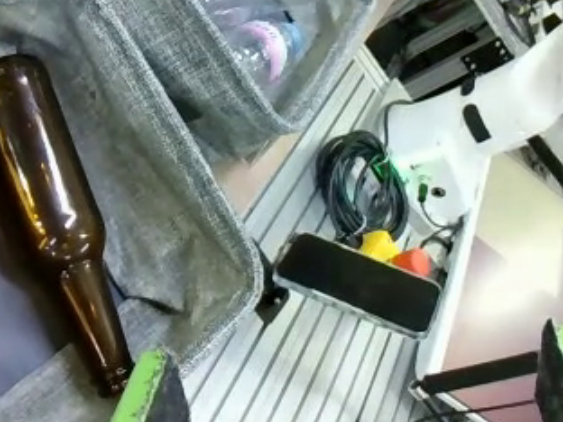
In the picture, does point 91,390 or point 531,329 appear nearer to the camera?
point 91,390

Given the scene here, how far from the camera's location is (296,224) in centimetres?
78.8

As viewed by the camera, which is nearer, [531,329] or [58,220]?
[58,220]

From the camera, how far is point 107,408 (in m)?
0.35

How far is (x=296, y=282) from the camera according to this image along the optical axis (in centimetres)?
62.8

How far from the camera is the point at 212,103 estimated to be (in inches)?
16.76

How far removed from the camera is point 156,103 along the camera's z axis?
36.7 cm

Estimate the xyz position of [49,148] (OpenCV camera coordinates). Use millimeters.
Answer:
(-128, -34, 346)

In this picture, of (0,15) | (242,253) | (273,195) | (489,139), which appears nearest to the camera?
(0,15)

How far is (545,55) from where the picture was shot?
0.80 metres

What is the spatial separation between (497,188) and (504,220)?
61 mm

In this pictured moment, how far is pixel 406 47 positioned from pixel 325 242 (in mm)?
1792

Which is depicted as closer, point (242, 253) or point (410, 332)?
point (242, 253)

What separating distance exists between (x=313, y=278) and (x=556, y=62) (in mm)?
434

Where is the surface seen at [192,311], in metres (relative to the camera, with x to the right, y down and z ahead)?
(-0.054, 0.062, 0.397)

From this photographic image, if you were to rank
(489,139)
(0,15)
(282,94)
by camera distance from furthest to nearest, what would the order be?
(489,139) > (282,94) > (0,15)

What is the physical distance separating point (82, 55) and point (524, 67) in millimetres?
642

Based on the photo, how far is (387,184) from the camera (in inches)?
36.18

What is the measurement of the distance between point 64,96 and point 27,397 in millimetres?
185

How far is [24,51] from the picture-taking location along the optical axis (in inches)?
14.77

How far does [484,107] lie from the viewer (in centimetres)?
86.7

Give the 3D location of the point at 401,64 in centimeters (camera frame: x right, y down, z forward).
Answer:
(42.7, -51.4, 224.3)

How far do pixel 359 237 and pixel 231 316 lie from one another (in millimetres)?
482
